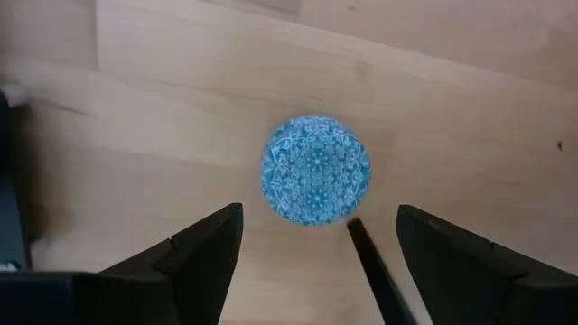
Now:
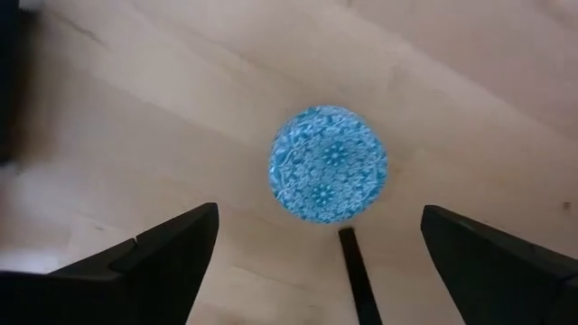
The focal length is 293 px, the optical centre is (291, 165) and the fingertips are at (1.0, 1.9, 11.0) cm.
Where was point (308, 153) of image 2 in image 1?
[293, 165]
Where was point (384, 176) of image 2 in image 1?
[368, 168]
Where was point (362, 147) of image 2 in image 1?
[340, 148]
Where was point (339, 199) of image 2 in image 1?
[333, 199]
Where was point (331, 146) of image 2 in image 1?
[312, 154]
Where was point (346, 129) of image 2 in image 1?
[320, 136]
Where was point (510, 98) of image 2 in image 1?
[475, 62]
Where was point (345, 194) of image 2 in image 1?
[337, 193]
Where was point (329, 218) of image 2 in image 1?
[329, 218]
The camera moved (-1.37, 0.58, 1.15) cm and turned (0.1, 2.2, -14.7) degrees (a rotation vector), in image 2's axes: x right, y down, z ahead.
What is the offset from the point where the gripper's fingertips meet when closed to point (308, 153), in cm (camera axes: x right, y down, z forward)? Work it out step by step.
In image 1: (293, 165)
Lens distortion: small
Corrected for the turn = (293, 165) rotated by (-0.1, -2.2, 14.7) degrees = (282, 165)
Shift in x = 282 - 308 = -26 px
Pixels from centre = 282 - 291 = -9 px
Depth = (focal length * move right - pixels from centre * move ahead) / shift = (293 * (-1.37) - (-9) * 1.15) / (-26) = (-401.41 - (-10.35)) / (-26) = -391.06 / (-26) = 15.0 cm
Right of the camera = (x - centre x) * depth / focal length = (308 - 291) * 15.0 / 293 = 0.9 cm
Down from the camera = (y - centre y) * depth / focal length = (153 - 165) * 15.0 / 293 = -0.6 cm
Offset = (right, down, depth) - fingertips = (0.9, -0.6, 15.0) - (1.0, 1.9, 11.0) = (-0.1, -2.5, 4.0) cm
Is that point where the fingertips would close? no
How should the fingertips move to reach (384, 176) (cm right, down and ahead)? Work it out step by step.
In image 1: (368, 168)
Lens distortion: small
Corrected for the turn = (368, 168) rotated by (-0.1, -2.2, 14.7) degrees = (353, 186)
Shift in x = 353 - 384 = -31 px
Pixels from centre = 353 - 291 = 62 px
Depth = (focal length * move right - pixels from centre * move ahead) / shift = (293 * (-1.37) - 62 * 1.15) / (-31) = (-401.41 - 71.3) / (-31) = -472.71 / (-31) = 15.2 cm
Right of the camera = (x - centre x) * depth / focal length = (384 - 291) * 15.2 / 293 = 4.8 cm
Down from the camera = (y - centre y) * depth / focal length = (176 - 165) * 15.2 / 293 = 0.6 cm
Offset = (right, down, depth) - fingertips = (4.8, 0.6, 15.2) - (1.0, 1.9, 11.0) = (3.8, -1.3, 4.2) cm
Is that point where the fingertips would close? no
